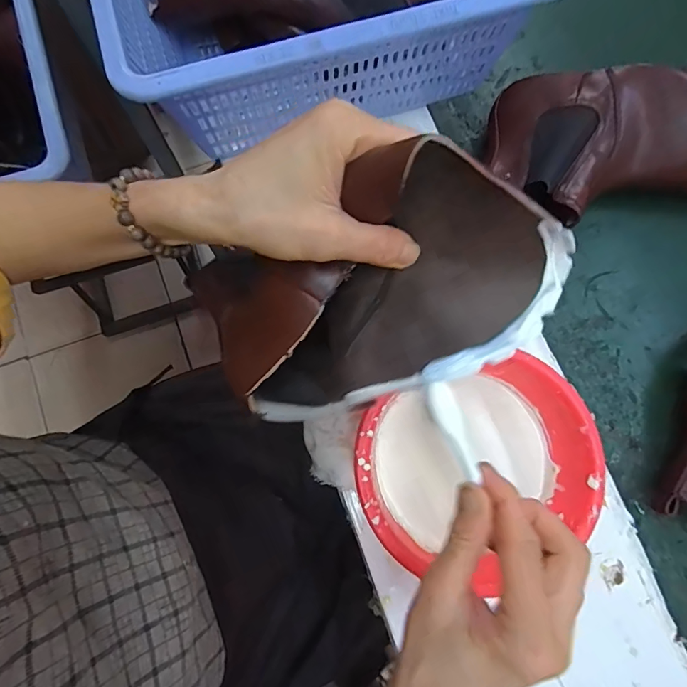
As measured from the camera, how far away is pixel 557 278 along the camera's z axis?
0.827 ft

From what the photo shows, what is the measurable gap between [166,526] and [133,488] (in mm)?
33

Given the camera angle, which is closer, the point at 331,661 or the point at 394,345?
the point at 394,345

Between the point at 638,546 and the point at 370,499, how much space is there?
0.884 feet

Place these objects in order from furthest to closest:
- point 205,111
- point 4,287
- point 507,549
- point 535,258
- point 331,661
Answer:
point 331,661 > point 205,111 > point 4,287 > point 535,258 > point 507,549

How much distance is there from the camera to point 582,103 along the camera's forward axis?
1.455ft

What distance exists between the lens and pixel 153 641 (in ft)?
0.776

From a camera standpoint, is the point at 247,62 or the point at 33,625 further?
the point at 247,62

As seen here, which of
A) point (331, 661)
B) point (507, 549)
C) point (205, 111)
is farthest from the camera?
point (331, 661)

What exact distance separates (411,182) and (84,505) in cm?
24.4

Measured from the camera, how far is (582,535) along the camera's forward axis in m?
0.335

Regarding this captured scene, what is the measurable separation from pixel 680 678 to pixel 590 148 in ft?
1.625

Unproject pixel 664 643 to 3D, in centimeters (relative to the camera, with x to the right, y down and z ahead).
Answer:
(28.2, 26.4, 38.1)

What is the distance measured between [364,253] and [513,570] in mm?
182

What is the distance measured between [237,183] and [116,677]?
0.813 feet

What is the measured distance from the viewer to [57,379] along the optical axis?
118.7cm

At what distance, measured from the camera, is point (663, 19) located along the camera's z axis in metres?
0.578

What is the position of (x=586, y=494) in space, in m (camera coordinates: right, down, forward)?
(0.193, 0.120, 0.344)

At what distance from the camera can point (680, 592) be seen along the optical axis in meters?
0.422

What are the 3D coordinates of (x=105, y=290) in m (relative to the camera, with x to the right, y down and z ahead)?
(-0.632, -0.141, 1.150)

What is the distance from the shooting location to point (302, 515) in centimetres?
46.4

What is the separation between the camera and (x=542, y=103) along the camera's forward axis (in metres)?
0.455

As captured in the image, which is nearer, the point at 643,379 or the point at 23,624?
the point at 23,624
